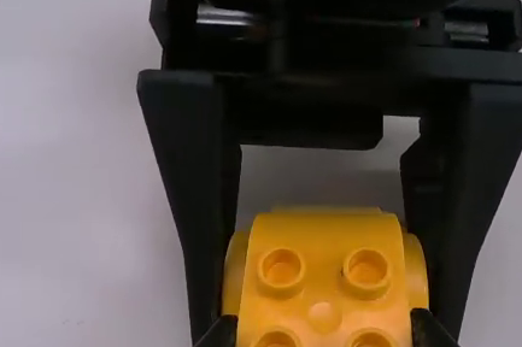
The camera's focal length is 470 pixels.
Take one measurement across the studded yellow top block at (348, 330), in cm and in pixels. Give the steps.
True size ≈ 3.2 cm
Edge pixels: (236, 330), (411, 330)
Size in pixels = 411 − 236 = 175 px
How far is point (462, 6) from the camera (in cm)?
12.6
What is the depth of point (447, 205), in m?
0.120
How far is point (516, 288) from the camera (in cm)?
16.2
